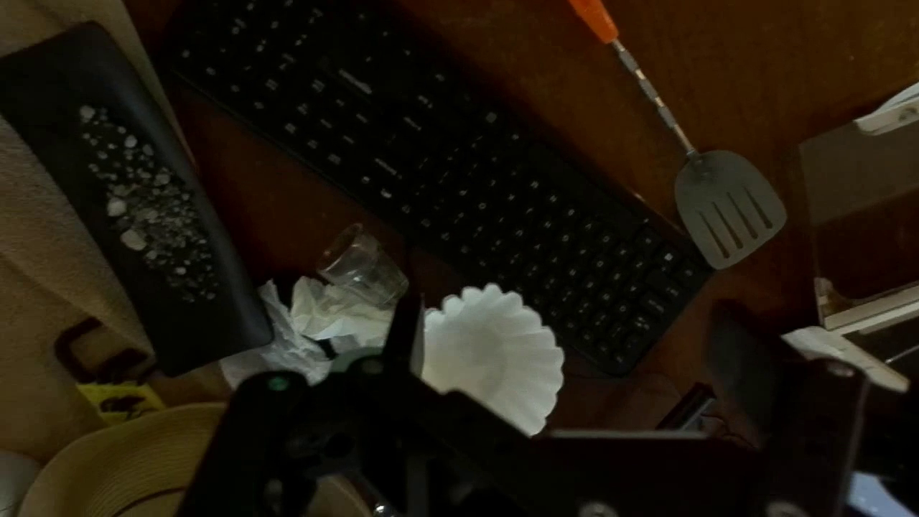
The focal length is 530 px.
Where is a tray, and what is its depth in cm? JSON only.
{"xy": [190, 329], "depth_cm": 43.6}
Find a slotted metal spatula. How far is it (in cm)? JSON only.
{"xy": [728, 194], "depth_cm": 42.4}
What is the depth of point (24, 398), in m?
0.472
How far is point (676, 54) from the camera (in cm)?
40.2
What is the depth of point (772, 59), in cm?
40.6
